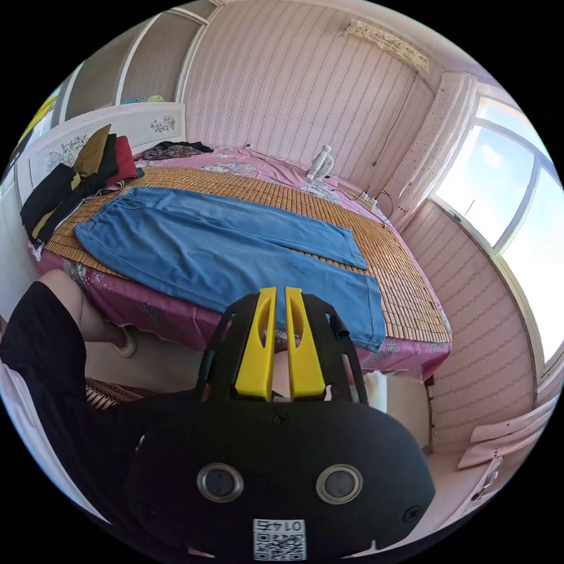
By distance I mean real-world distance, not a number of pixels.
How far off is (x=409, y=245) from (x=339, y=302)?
1.674 meters

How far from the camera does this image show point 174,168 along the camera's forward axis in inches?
31.20

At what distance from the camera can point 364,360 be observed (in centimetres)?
47.3

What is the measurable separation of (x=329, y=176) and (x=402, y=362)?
1.672 metres

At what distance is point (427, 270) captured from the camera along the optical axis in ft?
3.969

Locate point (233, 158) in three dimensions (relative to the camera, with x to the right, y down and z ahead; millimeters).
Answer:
(-426, -1088, 1206)

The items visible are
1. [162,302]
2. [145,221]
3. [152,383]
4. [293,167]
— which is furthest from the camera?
[293,167]

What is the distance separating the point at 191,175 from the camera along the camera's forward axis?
2.489ft

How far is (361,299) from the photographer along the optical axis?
448 millimetres

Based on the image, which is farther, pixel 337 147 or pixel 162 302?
pixel 337 147

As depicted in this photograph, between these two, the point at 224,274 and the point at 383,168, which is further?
the point at 383,168

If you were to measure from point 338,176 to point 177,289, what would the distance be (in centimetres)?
222.1

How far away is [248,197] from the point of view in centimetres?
69.9

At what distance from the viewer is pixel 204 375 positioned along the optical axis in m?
0.060

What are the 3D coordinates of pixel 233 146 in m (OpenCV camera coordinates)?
(-0.594, -1.664, 1.614)

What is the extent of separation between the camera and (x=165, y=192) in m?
0.567

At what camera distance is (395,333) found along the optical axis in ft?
1.348

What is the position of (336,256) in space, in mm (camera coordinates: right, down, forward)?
(185, -89, 552)

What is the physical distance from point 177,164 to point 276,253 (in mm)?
1086

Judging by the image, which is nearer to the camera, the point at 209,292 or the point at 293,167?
the point at 209,292

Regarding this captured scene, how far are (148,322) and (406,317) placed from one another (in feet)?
2.634

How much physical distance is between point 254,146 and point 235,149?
0.280m

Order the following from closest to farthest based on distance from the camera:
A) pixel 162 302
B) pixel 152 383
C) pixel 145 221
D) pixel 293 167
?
pixel 162 302 < pixel 145 221 < pixel 152 383 < pixel 293 167
